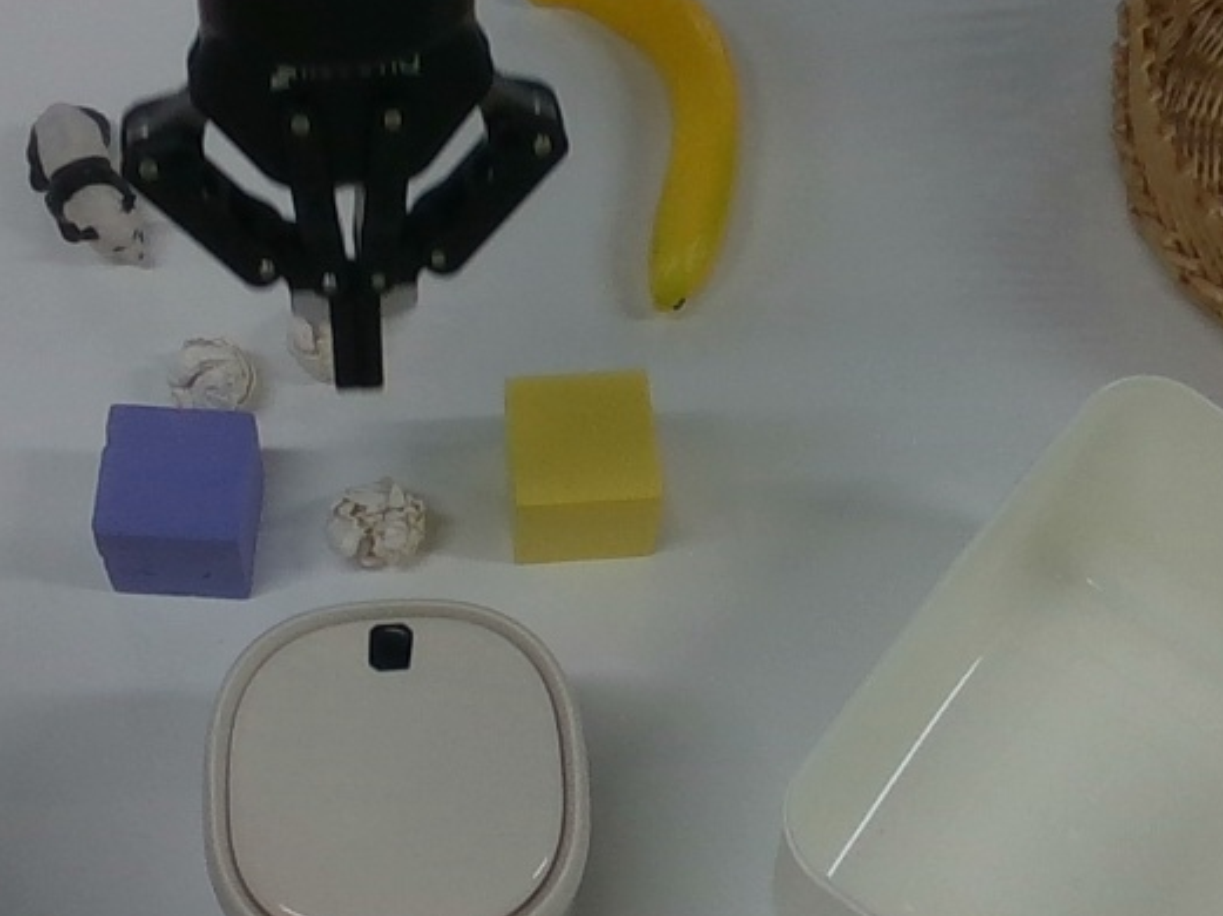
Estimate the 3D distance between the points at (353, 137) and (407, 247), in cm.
4.4
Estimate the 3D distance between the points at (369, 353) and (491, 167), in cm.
7.4
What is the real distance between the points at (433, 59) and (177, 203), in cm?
8.4
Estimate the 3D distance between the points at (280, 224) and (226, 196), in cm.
2.2
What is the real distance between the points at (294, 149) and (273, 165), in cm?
1.5
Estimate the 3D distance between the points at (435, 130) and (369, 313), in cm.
6.6
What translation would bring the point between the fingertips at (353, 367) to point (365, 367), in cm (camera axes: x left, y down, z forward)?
-0.5, 0.1, -1.4
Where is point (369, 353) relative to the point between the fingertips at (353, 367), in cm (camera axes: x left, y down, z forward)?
-0.7, -0.3, -1.7
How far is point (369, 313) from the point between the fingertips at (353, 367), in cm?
3.2
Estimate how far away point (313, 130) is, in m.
0.57
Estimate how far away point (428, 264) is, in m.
0.61
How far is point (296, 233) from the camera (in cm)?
59.4
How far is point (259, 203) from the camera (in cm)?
61.6
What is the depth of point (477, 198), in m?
0.60
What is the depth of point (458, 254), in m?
0.61
